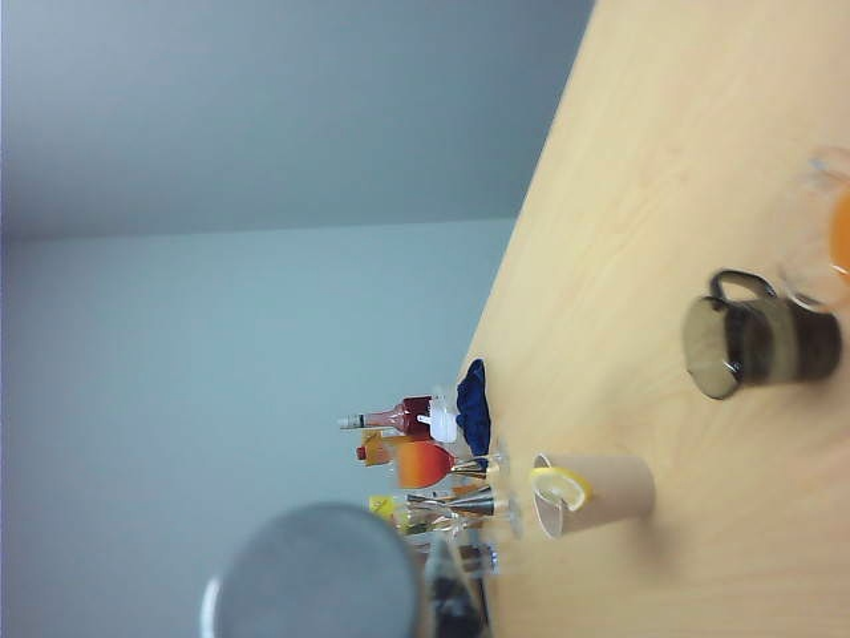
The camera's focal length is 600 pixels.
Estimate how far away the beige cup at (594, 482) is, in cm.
52.2
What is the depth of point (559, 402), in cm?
77.6
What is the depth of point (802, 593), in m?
0.375
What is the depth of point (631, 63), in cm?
53.0
